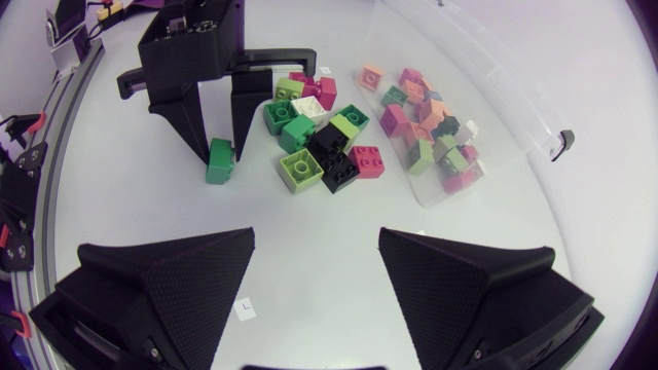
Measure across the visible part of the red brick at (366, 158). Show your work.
Physical size: about 3.5 cm
Opposite edges: (366, 146), (366, 178)
Size in pixels = 178 - 146 = 32 px
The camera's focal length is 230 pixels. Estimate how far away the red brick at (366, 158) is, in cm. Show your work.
Distance from the camera = focal length * physical size / size in pixels = 230 * 3.5 / 32 = 25.2 cm
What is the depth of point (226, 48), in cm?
9.9
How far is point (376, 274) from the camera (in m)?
0.207
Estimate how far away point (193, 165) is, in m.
0.218
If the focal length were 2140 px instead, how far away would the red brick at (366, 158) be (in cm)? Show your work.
Distance from the camera = focal length * physical size / size in pixels = 2140 * 3.5 / 32 = 234.1 cm
